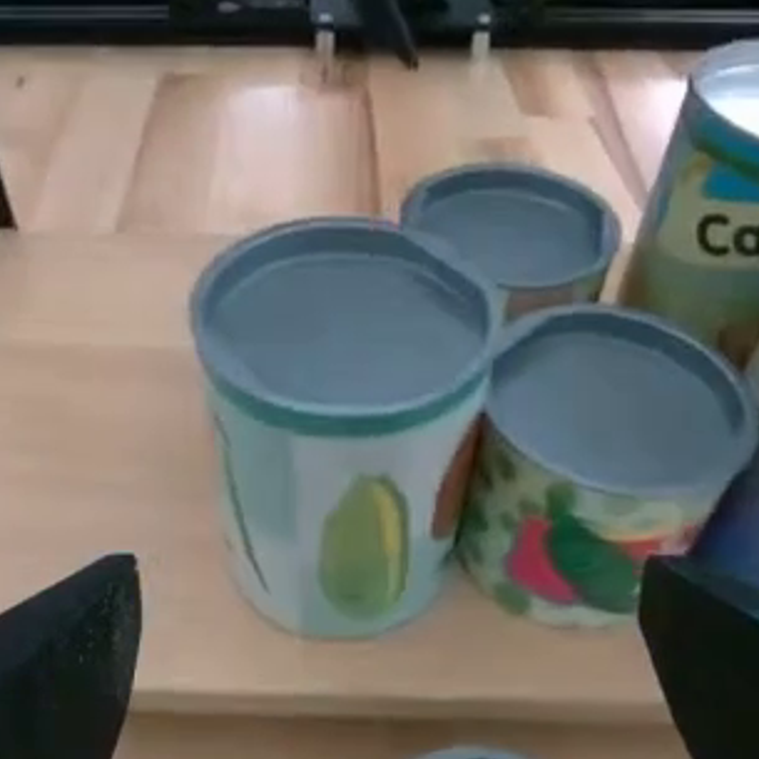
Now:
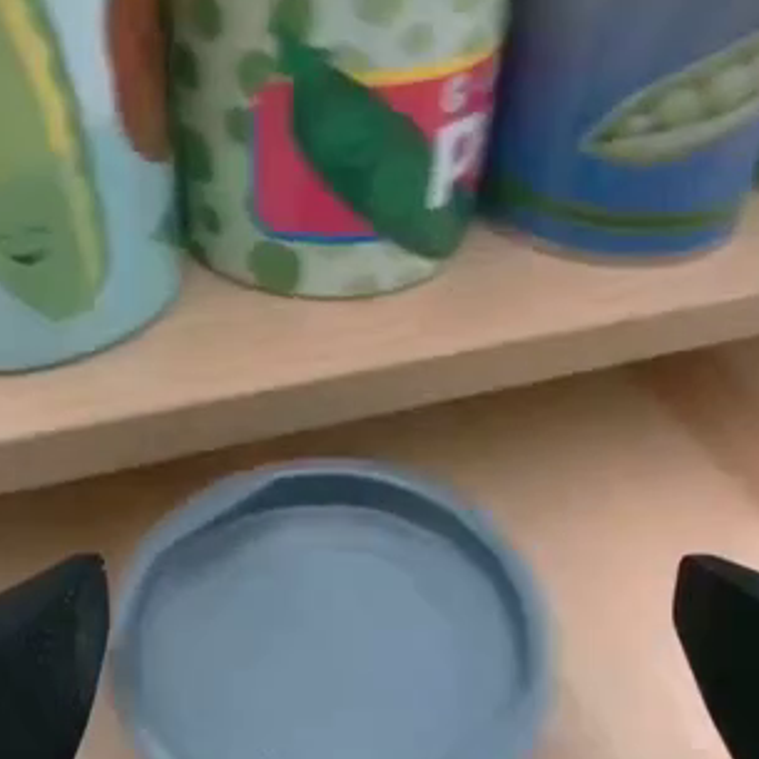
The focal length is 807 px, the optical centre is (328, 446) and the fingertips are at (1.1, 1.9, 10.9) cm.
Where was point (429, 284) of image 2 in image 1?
[621, 627]
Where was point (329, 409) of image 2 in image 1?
[522, 711]
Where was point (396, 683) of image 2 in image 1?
out of view
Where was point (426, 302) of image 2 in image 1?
[615, 644]
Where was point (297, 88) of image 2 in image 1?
[554, 528]
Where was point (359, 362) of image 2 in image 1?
[548, 691]
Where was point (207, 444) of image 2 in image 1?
[438, 715]
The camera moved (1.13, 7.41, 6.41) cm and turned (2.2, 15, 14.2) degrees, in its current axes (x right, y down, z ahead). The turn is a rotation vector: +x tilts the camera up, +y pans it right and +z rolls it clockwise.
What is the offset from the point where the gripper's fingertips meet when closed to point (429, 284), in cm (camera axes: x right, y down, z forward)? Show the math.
Match in image 1: (621, 627)
Lens distortion: small
Without the rotation = (621, 627) rotated by (-2.2, -15, -14.2) degrees = (438, 599)
Shift in y = 599 − 284 = 315 px
Pixels from centre = 599 − 446 = 153 px
Depth = (focal length × move down − pixels from centre × move ahead) / shift = (807 × 7.41 − 153 × 6.41) / 315 = (5979.87 − 980.73) / 315 = 4999.14 / 315 = 15.9 cm
Right of the camera = (x − centre x) × depth / focal length = (429 − 328) × 15.9 / 807 = 2.0 cm
Down from the camera = (y − centre y) × depth / focal length = (284 − 446) × 15.9 / 807 = -3.2 cm
From the fingertips = (right, down, depth) − fingertips = (2.0, -3.2, 15.9) − (1.1, 1.9, 10.9) = (0.9, -5.1, 5.0) cm
Between the fingers? no
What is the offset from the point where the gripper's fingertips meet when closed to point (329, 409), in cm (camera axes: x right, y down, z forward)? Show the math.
Match in image 1: (522, 711)
Lens distortion: small
Without the rotation = (522, 711) rotated by (-2.2, -15, -14.2) degrees = (371, 706)
Shift in y = 706 − 409 = 297 px
Pixels from centre = 706 − 446 = 260 px
Depth = (focal length × move down − pixels from centre × move ahead) / shift = (807 × 7.41 − 260 × 6.41) / 297 = (5979.87 − 1666.6) / 297 = 4313.27 / 297 = 14.5 cm
Right of the camera = (x − centre x) × depth / focal length = (329 − 328) × 14.5 / 807 = 0.0 cm
Down from the camera = (y − centre y) × depth / focal length = (409 − 446) × 14.5 / 807 = -0.7 cm
From the fingertips = (right, down, depth) − fingertips = (0.0, -0.7, 14.5) − (1.1, 1.9, 10.9) = (-1.1, -2.6, 3.6) cm
Between the fingers? no
